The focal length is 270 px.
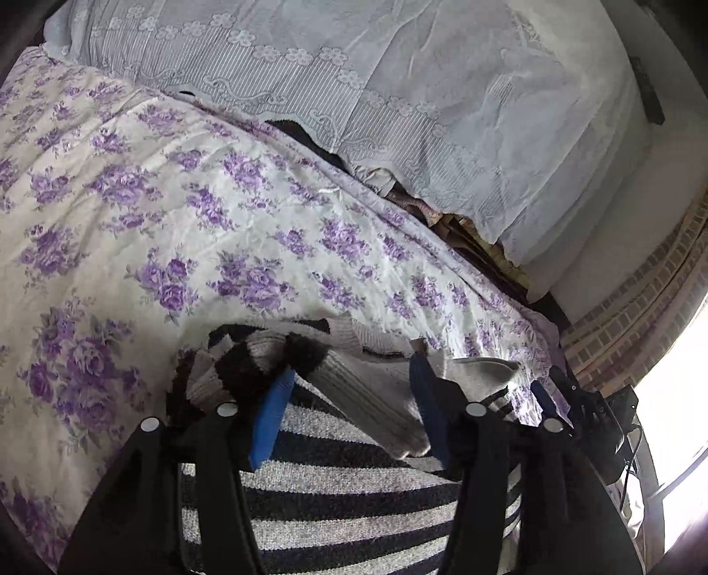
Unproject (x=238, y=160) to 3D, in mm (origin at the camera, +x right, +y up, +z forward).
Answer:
(-141, 161, 292)

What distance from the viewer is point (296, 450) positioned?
0.134m

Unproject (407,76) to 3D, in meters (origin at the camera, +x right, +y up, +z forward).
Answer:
(0.110, 0.412, 0.398)

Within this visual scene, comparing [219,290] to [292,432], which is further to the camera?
[219,290]

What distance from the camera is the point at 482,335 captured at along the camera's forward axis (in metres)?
0.464

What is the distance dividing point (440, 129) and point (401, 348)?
448 mm

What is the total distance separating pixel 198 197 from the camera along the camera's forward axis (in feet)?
0.704

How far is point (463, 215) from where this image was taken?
1.915ft

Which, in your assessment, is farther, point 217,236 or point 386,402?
point 217,236

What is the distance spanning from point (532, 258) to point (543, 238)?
0.082 m

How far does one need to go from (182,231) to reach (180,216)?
1.7cm

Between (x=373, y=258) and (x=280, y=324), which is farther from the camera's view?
(x=373, y=258)

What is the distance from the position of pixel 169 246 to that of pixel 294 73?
1.393 ft

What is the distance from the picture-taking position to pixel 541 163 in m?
0.482

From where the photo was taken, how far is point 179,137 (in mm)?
239

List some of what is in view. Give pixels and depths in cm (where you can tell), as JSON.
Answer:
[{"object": "floral bedsheet", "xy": [177, 212], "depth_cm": 18.8}, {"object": "small black-and-grey striped knit sweater", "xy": [345, 500], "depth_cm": 12.8}, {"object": "grey ribbed cuff", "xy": [381, 398], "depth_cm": 11.0}, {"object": "brick-pattern wall", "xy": [642, 319]}]

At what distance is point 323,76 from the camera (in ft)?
1.268

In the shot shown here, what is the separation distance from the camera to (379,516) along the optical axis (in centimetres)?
13.4
